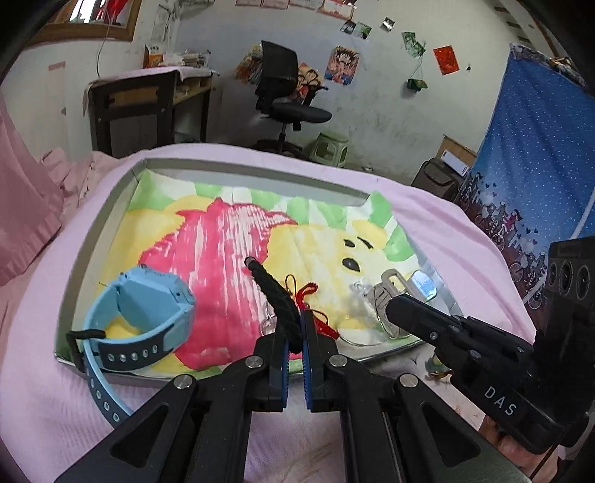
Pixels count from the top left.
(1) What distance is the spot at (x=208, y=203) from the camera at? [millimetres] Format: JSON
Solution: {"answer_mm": 241}
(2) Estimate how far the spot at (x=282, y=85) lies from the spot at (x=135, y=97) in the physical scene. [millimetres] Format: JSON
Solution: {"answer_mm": 1098}
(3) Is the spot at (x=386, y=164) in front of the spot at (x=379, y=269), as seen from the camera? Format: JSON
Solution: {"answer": false}
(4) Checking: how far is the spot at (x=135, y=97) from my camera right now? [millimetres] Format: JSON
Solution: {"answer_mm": 521}
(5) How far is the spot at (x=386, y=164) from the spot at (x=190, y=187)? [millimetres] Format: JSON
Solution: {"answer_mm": 2415}
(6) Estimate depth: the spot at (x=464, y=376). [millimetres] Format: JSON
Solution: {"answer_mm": 74}
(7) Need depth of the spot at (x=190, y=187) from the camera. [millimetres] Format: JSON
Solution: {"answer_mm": 249}
